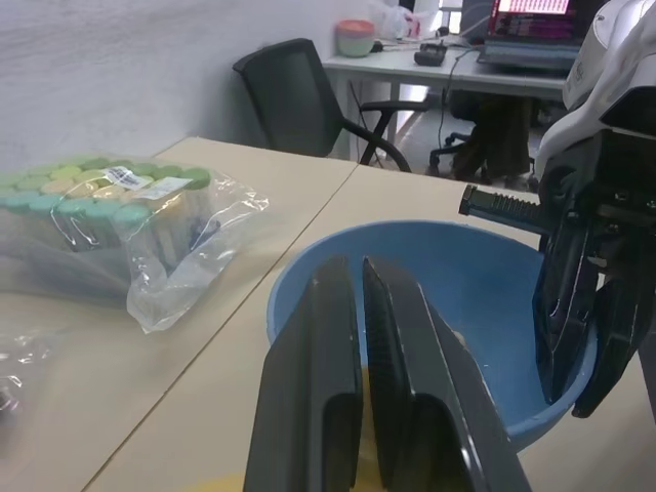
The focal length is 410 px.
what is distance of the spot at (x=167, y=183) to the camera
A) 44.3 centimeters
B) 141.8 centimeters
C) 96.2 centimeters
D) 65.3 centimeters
A
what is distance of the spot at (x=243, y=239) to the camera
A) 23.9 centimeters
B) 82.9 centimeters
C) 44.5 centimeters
C
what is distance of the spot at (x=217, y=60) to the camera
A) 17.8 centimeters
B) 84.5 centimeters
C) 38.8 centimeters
B
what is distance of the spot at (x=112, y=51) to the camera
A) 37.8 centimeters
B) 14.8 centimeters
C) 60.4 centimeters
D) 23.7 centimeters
C
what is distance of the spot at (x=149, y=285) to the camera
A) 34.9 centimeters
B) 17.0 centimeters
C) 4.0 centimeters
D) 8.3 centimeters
A
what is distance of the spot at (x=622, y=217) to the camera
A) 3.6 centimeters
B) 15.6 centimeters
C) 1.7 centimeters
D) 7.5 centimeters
B
